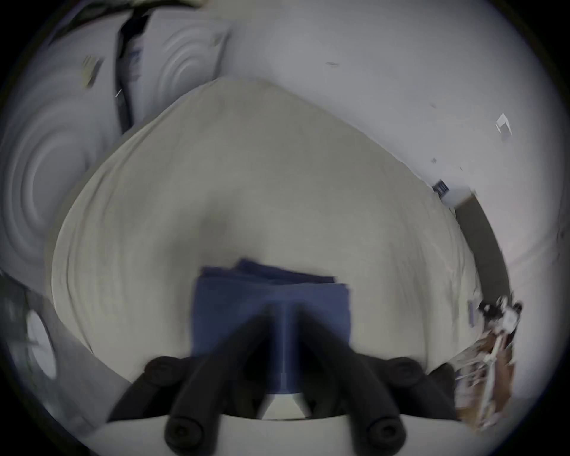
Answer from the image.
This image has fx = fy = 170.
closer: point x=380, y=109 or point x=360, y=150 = point x=360, y=150
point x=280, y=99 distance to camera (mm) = 619
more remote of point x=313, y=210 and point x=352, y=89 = point x=352, y=89
